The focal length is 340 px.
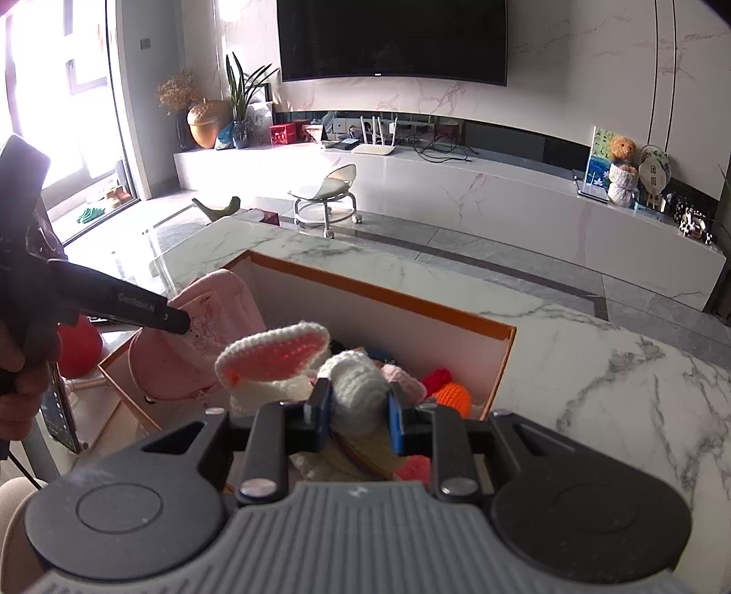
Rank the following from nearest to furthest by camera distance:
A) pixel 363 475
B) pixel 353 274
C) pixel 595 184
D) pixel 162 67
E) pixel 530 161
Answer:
pixel 363 475, pixel 353 274, pixel 595 184, pixel 530 161, pixel 162 67

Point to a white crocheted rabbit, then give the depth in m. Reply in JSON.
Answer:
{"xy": [354, 384], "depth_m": 0.122}

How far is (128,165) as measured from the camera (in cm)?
213.2

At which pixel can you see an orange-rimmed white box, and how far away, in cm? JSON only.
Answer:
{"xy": [379, 292], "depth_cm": 31.2}

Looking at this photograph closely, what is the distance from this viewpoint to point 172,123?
212.3 centimetres

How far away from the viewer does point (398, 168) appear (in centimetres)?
148.0

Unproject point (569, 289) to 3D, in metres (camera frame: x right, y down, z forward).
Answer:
(0.816, -0.071, 1.161)

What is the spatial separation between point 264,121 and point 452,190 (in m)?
1.30

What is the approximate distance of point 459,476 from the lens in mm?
60

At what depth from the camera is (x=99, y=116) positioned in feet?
6.96

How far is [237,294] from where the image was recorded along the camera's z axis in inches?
11.25

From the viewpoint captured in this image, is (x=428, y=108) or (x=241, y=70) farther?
(x=241, y=70)

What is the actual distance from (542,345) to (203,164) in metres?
2.36

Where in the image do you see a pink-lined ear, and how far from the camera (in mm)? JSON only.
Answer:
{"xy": [278, 352], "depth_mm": 138}

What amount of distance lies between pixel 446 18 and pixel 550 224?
101.2 cm

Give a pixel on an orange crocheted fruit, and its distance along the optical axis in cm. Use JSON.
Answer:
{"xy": [452, 393], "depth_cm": 29.6}

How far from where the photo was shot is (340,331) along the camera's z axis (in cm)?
37.0

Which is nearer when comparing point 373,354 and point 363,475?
point 363,475

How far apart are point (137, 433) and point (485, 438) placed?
37.7 centimetres

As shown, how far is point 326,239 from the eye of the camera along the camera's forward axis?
63.3 centimetres

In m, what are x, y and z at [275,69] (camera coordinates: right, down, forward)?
(-0.520, -1.457, 1.672)
